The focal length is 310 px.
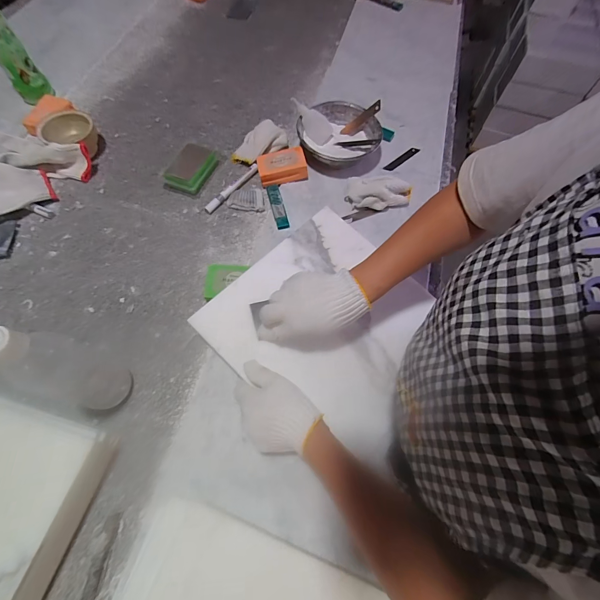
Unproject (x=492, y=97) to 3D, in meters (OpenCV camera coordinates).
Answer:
(0.969, -1.022, 1.587)

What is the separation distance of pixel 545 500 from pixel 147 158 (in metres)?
0.759

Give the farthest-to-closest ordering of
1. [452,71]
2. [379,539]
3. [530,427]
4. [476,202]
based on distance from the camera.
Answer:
[452,71] → [476,202] → [379,539] → [530,427]

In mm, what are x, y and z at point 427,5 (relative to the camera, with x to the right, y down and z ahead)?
(380, -875, 936)

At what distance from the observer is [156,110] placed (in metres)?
0.696

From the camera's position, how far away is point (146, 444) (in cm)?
42.7

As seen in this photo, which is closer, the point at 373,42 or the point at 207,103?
the point at 207,103

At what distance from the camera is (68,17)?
0.826 meters

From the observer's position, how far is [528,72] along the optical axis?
4.474 ft

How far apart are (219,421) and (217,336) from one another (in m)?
0.116

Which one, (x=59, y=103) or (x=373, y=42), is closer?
(x=59, y=103)

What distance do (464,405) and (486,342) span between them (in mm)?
45

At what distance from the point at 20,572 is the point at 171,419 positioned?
193 mm

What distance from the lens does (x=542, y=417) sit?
6.55 inches

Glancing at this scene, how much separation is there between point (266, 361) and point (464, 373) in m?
0.281

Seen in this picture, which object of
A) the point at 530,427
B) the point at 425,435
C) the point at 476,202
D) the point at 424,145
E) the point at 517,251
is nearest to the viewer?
the point at 530,427

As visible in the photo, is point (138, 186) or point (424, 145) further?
point (424, 145)

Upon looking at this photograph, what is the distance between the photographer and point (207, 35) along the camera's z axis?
0.820 meters

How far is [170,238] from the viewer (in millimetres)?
566

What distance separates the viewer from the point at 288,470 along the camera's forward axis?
41.1cm

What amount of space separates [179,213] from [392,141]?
1.535 feet

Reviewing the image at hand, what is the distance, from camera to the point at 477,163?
0.339 metres

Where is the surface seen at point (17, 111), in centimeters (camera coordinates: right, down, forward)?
(-61.6, -41.1, 68.7)
